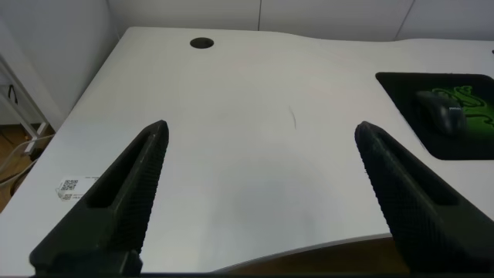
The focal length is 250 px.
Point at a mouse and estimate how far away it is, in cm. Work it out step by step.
Position in the image: (443, 109)
Opposite edges: (429, 91), (461, 134)
Apparent size = √((461 − 429)² + (134 − 91)²) = 54 px
Physical size ≈ 9.6 cm
Depth = focal length × physical size / apparent size = 250 × 9.6 / 54 = 44.4 cm
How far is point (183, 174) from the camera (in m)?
0.351
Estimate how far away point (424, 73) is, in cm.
57.1
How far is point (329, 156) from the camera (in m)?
0.387
